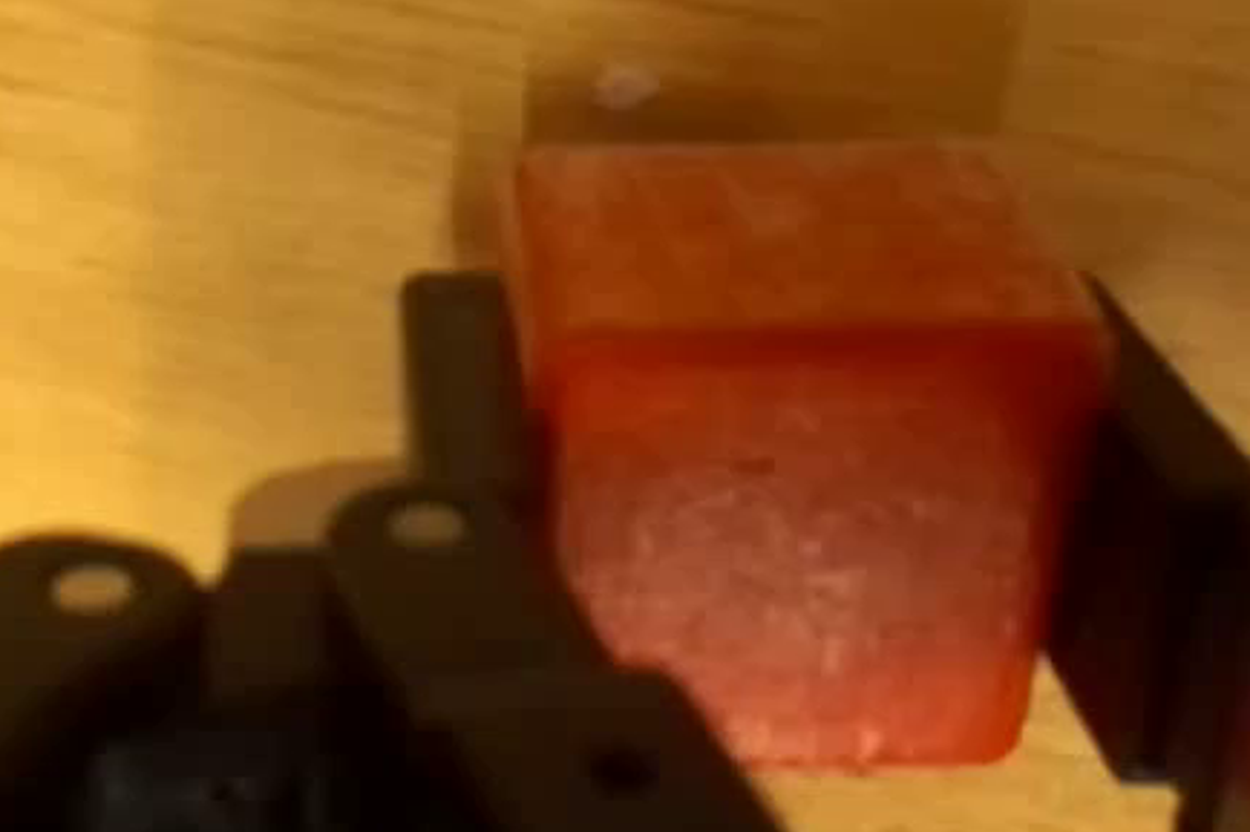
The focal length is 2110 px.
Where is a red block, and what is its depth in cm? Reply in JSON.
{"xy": [810, 323], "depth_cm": 13.4}
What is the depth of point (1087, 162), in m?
0.166
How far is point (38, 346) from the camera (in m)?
0.192
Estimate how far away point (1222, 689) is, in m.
0.120
